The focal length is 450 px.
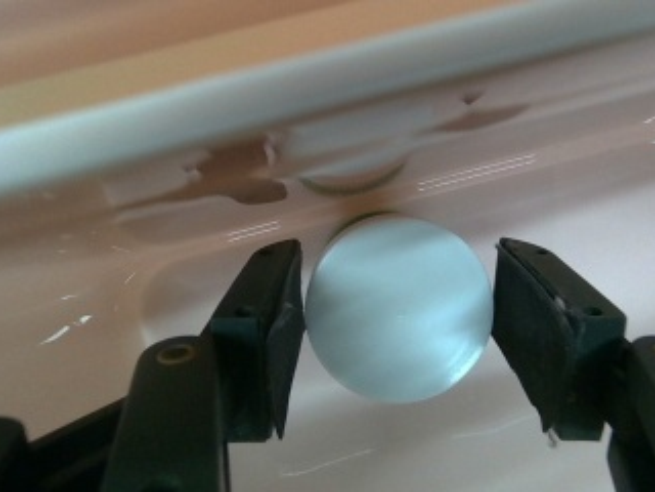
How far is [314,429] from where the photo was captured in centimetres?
15.2

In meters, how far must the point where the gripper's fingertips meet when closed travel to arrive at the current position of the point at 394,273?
0.030

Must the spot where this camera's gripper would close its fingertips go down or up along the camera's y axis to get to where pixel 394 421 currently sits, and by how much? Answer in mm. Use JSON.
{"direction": "down", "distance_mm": 53}

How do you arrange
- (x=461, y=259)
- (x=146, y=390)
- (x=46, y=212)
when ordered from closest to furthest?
(x=146, y=390) → (x=461, y=259) → (x=46, y=212)

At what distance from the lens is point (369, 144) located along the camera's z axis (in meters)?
0.141

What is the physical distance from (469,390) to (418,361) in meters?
0.079

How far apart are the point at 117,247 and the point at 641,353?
0.472 ft

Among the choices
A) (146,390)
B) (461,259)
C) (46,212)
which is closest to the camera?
(146,390)

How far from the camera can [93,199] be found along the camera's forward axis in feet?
0.456

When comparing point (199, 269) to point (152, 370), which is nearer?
point (152, 370)

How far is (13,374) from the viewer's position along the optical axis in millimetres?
153

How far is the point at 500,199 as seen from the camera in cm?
14.4

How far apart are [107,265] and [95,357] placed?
0.103ft

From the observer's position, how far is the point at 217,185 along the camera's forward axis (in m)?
0.144

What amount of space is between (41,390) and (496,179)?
16.6 centimetres

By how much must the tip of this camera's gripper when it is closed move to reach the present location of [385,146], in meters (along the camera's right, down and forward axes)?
(0.002, -0.039, 0.029)

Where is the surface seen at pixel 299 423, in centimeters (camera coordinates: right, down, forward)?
(-0.9, 6.0, 15.2)

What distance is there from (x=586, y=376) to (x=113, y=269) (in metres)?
0.138

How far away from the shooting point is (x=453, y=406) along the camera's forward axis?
0.150 metres

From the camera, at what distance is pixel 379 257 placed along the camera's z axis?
0.276 feet

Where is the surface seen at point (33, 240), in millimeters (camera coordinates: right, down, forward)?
(-94, -2, 149)

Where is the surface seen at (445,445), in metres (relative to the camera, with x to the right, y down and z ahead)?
(0.041, 0.069, 0.151)

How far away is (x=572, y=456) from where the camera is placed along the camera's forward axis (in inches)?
5.91

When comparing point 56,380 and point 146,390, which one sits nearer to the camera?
point 146,390

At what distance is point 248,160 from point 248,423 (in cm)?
8.8

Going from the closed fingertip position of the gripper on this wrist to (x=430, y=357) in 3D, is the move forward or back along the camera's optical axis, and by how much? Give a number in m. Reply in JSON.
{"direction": "back", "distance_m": 0.030}

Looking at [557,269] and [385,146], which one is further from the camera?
[385,146]
